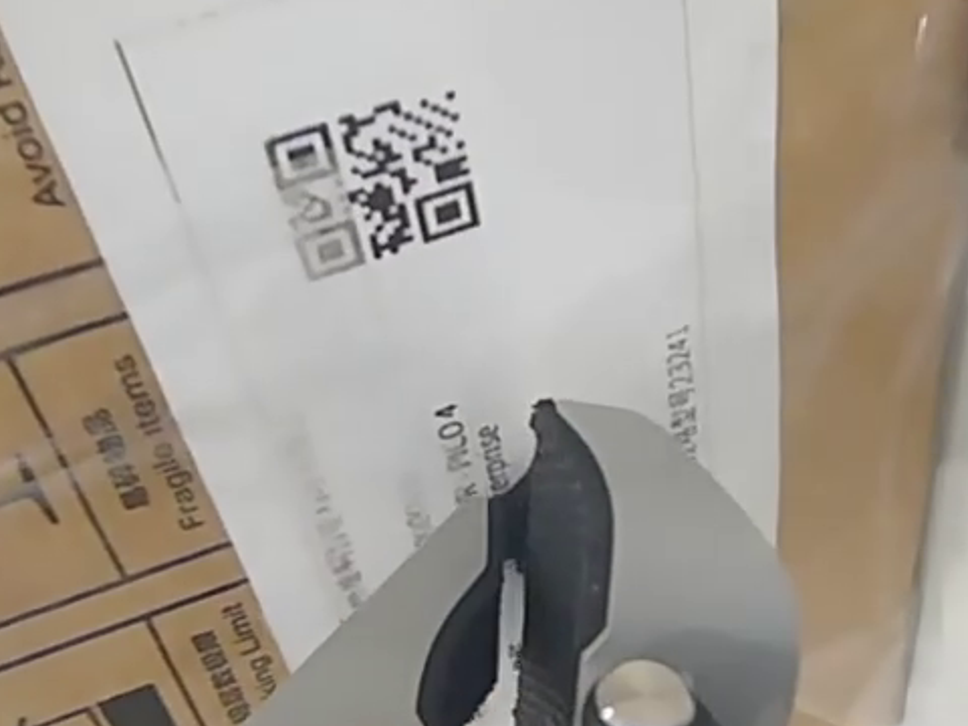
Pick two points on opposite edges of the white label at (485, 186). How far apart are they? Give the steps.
Physical span ~ 7.6 cm
Edge pixels: (120, 286), (776, 108)
Span in pixels = sqrt((776 - 120)**2 + (286 - 108)**2) = 680 px
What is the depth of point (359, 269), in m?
0.105
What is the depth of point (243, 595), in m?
0.124
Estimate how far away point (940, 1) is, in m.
0.108
